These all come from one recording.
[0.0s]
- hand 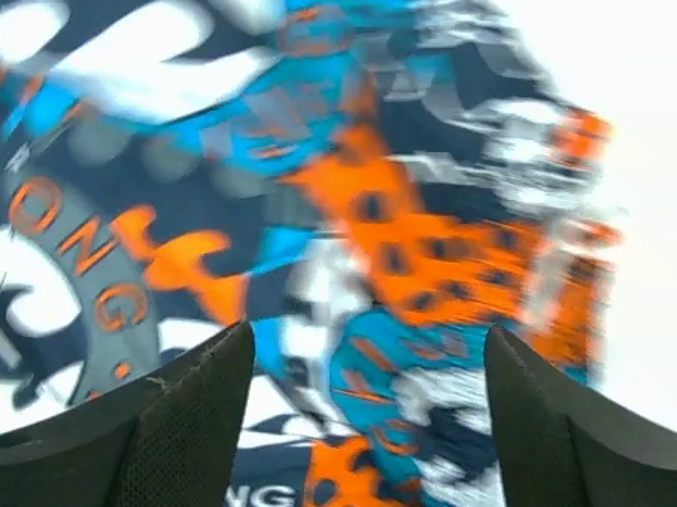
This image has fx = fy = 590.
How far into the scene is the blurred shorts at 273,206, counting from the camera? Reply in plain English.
Close to 24.1 centimeters.
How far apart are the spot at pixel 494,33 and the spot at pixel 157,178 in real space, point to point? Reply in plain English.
Best guess: 15.1 centimeters.
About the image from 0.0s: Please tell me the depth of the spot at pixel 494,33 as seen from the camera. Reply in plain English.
Somewhere near 23.3 centimeters.
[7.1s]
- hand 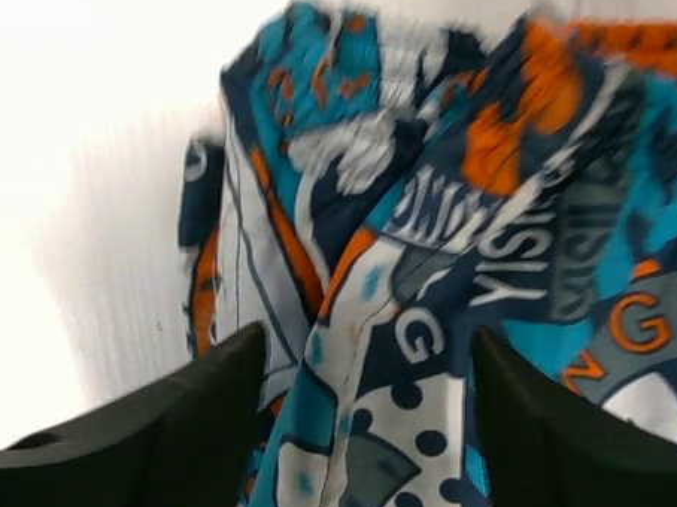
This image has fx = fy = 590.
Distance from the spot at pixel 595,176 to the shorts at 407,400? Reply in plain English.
Roughly 8.6 centimeters.
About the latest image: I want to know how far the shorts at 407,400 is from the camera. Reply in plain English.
Close to 17.8 centimeters.
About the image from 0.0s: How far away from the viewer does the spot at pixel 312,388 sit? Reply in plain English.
Its depth is about 24.2 centimeters.
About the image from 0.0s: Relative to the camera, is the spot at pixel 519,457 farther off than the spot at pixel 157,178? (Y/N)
N
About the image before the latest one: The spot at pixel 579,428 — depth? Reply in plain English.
It's about 7.9 centimeters away.
